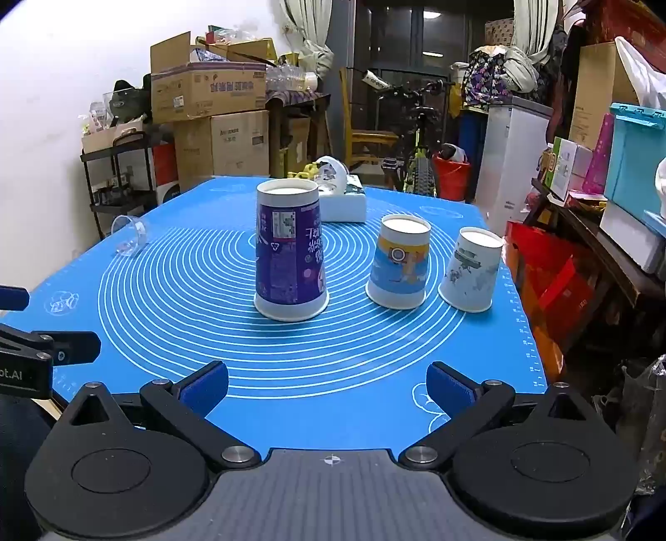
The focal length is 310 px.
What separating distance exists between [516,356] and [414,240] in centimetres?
15.5

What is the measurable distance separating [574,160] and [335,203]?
2.791ft

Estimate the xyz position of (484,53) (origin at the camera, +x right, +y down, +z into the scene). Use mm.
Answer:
(1029, -1632, 1459)

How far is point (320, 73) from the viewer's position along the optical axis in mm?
1651

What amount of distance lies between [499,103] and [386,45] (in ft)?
6.27

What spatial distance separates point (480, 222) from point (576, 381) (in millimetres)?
488

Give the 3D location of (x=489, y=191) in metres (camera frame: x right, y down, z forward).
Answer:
(0.888, -0.574, 1.548)

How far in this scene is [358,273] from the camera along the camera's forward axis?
0.38 metres

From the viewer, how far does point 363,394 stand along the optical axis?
9.13 inches

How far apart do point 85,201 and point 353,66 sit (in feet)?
7.13

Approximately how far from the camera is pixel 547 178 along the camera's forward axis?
94.0cm

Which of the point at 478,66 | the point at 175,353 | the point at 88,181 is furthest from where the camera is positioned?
the point at 478,66

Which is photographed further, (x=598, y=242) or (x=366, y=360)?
(x=598, y=242)

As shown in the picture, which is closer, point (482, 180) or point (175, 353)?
point (175, 353)

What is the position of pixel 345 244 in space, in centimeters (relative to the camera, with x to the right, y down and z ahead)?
(1.7, -6.8, 44.6)

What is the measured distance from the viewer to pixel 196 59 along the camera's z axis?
2.777 feet

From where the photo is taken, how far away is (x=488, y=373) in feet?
0.81

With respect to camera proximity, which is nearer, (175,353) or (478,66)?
(175,353)

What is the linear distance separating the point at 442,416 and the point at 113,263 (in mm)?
471

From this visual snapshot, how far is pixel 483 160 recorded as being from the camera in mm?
1709

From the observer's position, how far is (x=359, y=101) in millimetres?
2498

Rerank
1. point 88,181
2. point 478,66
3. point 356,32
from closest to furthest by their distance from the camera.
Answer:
point 88,181 → point 478,66 → point 356,32

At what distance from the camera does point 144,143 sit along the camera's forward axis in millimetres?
1014
